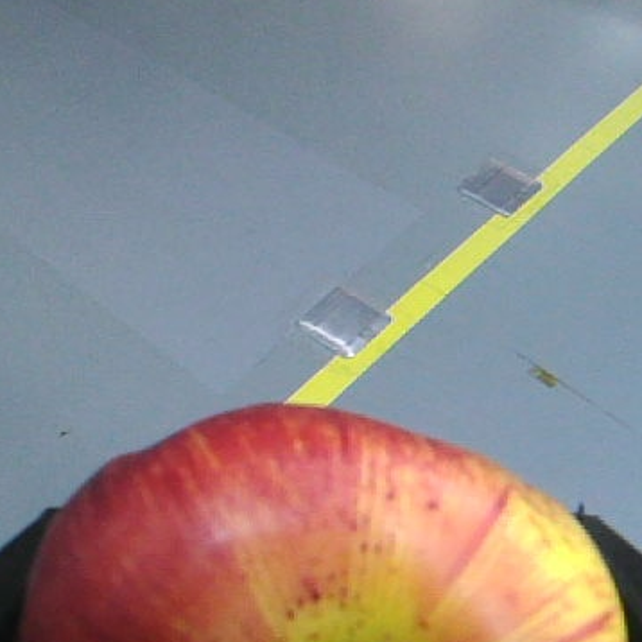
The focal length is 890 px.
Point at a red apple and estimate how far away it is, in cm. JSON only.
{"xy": [298, 607], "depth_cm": 8.7}
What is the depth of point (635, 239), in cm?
158.7
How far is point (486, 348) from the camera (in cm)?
143.5
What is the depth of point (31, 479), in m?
1.29
